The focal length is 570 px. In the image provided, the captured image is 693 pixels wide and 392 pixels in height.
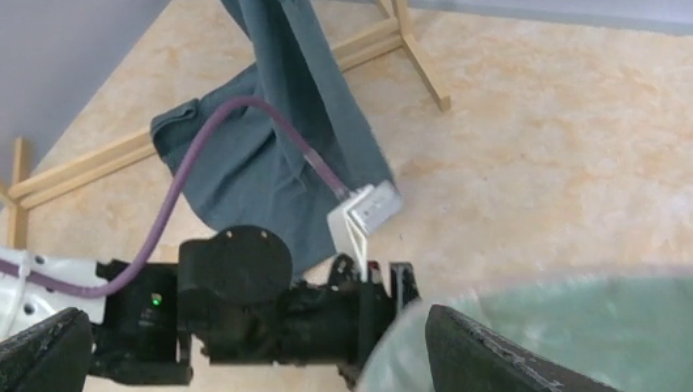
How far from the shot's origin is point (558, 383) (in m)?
0.10

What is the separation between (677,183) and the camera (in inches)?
22.95

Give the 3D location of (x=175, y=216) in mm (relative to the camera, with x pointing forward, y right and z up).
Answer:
(701, -218, -26)

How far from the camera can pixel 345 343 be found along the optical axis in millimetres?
388

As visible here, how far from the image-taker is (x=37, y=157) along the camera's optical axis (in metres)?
0.86

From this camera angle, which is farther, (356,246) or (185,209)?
(185,209)

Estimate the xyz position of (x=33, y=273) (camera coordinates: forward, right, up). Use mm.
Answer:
(325, -194, -48)

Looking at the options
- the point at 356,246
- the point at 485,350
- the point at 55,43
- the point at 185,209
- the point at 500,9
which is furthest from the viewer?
the point at 55,43

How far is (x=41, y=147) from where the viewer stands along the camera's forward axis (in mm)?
873

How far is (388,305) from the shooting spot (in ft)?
1.27

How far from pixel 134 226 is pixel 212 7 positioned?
428mm

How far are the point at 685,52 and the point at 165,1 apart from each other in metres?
0.83

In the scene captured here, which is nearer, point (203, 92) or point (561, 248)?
point (561, 248)

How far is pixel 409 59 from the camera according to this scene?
763 mm

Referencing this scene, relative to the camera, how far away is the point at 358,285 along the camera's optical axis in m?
0.40

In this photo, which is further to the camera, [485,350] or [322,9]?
[322,9]

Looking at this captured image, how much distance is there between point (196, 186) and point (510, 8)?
0.47 metres

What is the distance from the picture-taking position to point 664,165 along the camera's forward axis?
1.957ft

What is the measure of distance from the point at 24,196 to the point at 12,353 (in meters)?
0.77

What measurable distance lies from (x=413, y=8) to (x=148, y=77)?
1.361 feet

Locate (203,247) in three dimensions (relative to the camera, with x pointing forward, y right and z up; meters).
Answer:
(0.332, -0.086, -0.031)

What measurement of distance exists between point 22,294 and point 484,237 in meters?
0.43

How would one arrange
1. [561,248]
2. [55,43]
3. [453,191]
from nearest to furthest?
[561,248] < [453,191] < [55,43]
